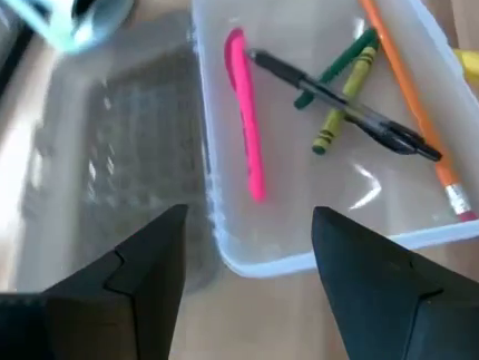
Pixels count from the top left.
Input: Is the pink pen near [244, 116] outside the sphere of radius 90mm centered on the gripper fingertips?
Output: yes
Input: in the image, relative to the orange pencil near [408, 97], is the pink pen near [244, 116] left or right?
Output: left
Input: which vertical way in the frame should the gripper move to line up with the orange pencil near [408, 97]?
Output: up
